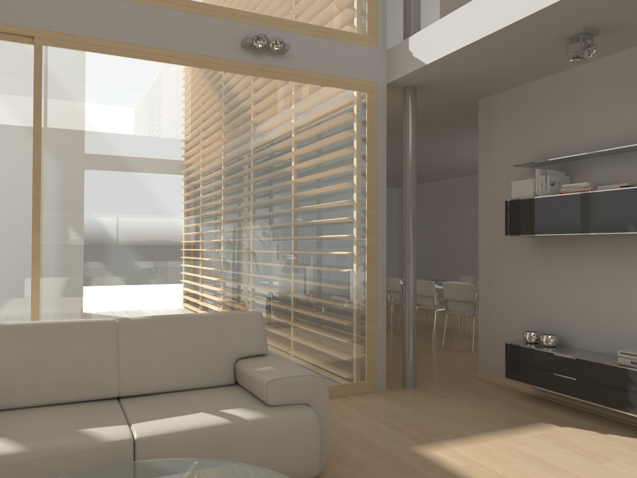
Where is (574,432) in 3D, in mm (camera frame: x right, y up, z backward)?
(1744, -1316, -3759)

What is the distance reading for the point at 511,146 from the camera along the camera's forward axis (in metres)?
5.02

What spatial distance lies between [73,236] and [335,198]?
204 cm

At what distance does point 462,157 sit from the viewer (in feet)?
29.1

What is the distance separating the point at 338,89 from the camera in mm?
4674

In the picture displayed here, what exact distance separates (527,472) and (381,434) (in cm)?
97

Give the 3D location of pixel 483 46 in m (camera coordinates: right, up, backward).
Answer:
(1.18, 1.38, -3.97)

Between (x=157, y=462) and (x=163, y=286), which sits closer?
(x=157, y=462)

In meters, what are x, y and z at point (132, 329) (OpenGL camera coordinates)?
(-1.05, -0.51, -3.13)

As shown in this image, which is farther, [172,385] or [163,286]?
[163,286]

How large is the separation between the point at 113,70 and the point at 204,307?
1823 mm

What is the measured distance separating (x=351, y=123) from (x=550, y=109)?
1666mm

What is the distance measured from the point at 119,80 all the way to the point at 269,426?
2637 mm

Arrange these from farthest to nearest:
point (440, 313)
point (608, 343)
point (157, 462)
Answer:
point (440, 313), point (608, 343), point (157, 462)

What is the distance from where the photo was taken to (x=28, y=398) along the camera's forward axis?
9.18 ft

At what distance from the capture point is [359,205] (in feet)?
15.6

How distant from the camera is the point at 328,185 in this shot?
462 centimetres

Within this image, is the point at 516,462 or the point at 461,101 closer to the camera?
the point at 516,462

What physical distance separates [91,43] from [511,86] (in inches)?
137

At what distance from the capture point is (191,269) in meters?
4.11

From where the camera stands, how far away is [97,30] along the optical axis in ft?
12.6

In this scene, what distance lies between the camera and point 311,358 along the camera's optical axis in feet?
14.9

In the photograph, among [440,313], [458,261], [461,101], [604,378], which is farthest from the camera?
[458,261]
